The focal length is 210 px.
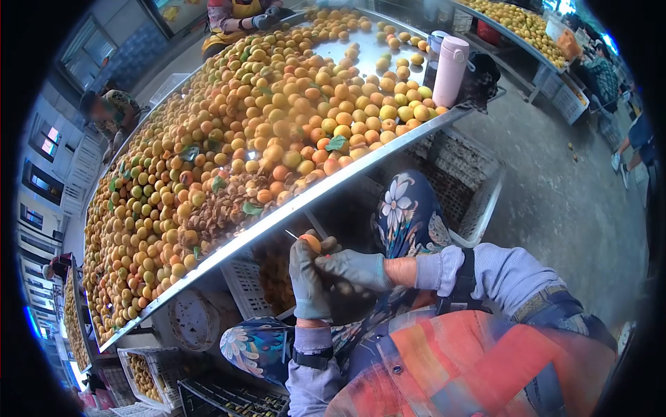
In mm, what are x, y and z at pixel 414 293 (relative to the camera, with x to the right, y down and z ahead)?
(141, 146, 363)

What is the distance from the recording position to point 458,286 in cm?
26.6

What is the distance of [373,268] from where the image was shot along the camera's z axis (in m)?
0.303

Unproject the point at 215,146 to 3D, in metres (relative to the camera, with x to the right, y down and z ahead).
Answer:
(-0.363, -0.203, 0.526)

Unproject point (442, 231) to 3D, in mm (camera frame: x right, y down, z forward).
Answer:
(208, 32, 394)

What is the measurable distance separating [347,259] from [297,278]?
85 millimetres

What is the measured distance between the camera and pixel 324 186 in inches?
16.36

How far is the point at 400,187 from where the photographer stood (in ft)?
1.335

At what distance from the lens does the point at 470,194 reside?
2.646ft

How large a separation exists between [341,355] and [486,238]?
2.572 feet

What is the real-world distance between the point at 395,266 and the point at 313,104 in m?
0.448

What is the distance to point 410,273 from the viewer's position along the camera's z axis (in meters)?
0.295

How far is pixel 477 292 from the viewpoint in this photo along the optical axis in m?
0.250

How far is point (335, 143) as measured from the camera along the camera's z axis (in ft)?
1.468

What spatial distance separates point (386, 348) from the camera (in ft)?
0.795

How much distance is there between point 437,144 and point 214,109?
2.630 ft
